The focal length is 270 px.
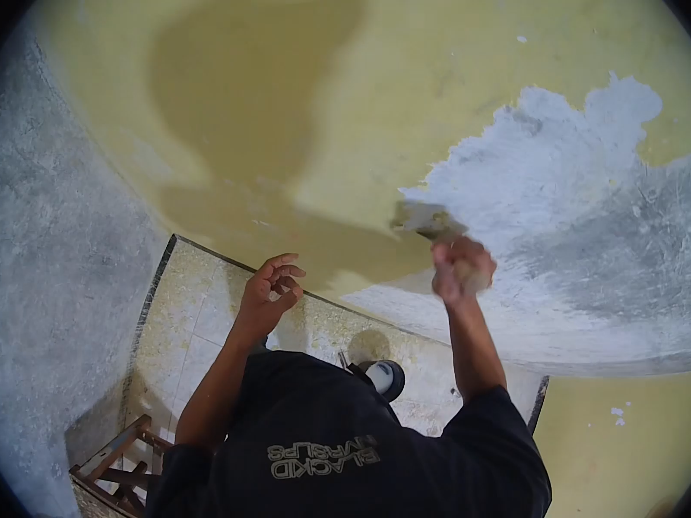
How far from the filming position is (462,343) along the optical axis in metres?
0.356

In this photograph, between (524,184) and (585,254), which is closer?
(524,184)

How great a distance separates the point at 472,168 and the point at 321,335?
1.277 m

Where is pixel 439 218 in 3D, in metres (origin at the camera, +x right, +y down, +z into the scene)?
(0.128, -0.055, 0.344)

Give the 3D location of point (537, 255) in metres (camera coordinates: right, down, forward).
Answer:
(0.285, -0.006, 0.320)

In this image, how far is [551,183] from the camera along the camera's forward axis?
19.7cm

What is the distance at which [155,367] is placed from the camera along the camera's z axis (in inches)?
42.67

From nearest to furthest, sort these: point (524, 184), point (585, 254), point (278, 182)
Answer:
point (524, 184) < point (585, 254) < point (278, 182)

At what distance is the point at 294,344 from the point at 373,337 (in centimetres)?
44.2

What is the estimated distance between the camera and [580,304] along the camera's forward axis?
0.383 meters

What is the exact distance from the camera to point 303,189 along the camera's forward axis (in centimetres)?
39.6

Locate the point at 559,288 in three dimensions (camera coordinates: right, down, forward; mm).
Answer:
(397, 54, 371)

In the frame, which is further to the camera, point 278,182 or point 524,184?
point 278,182

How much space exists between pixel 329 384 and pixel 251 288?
194mm

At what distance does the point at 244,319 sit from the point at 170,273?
117.4 centimetres

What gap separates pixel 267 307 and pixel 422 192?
0.852 feet

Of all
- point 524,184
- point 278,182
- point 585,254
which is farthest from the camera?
point 278,182

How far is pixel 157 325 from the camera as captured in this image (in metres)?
1.137

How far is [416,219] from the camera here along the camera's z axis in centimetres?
36.9

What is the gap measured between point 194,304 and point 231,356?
108.1 centimetres

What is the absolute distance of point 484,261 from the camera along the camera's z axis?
25.2 cm

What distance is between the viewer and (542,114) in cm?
14.3
